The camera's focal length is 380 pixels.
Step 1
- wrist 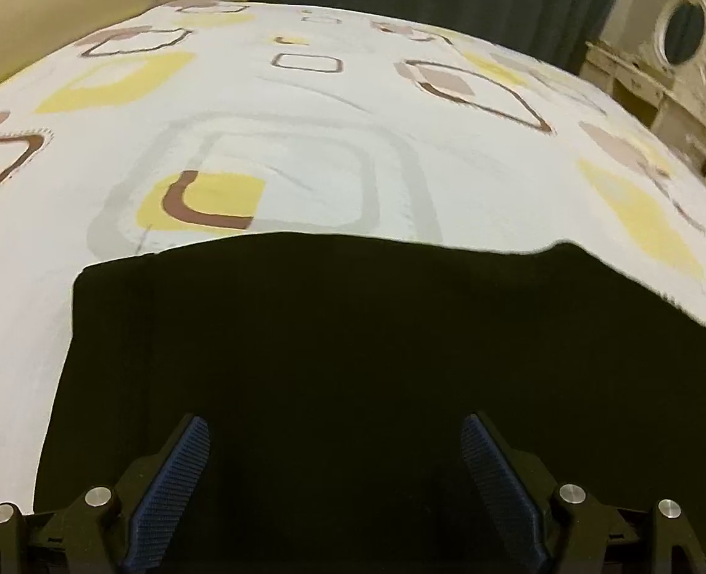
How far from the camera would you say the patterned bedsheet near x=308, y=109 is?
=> 367 mm
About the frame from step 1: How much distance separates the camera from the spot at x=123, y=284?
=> 152 mm
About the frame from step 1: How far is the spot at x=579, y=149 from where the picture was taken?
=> 488 mm
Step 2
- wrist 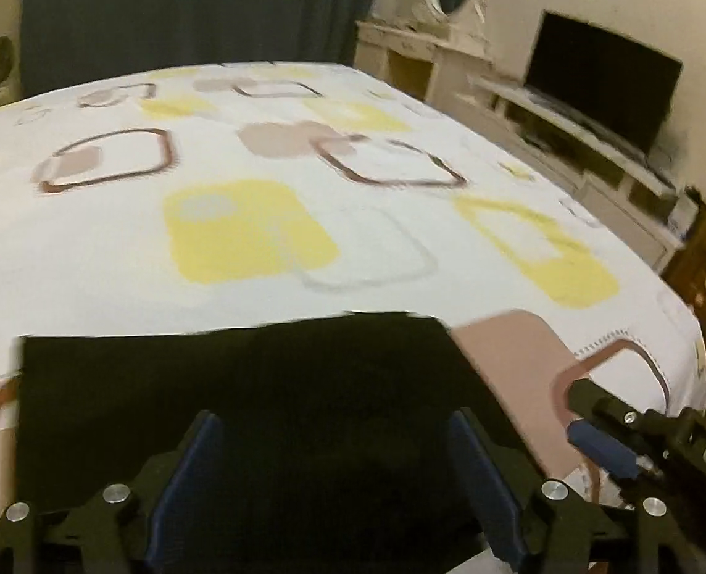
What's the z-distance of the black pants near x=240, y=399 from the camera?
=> 204 mm
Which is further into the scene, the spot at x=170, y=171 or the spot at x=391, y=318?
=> the spot at x=170, y=171
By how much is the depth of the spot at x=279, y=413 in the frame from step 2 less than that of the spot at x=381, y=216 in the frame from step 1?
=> 49 mm
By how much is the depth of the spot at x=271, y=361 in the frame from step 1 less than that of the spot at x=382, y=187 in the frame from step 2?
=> 389 mm
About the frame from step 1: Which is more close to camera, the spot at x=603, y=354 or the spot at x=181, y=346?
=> the spot at x=181, y=346
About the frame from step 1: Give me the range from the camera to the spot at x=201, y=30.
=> 650 mm
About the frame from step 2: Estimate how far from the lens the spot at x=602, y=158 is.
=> 1308 mm
